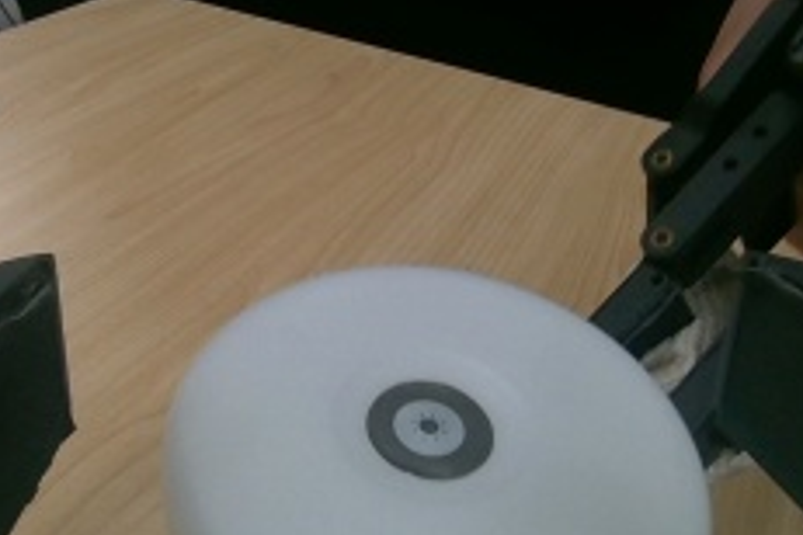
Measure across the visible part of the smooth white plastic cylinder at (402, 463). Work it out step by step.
Actual span ≈ 7.9 cm
Endpoints: (168, 463), (700, 463)
Span in the image = 700 − 168 = 532 px
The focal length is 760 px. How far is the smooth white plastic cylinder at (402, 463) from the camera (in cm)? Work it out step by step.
Depth = focal length × actual span ÷ span in the image = 760 × 7.9 ÷ 532 = 11.3 cm
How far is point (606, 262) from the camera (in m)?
0.354
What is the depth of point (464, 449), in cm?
11.3
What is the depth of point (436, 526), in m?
0.102
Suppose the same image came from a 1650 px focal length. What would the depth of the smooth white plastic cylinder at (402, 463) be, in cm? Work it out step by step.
Depth = focal length × actual span ÷ span in the image = 1650 × 7.9 ÷ 532 = 24.5 cm
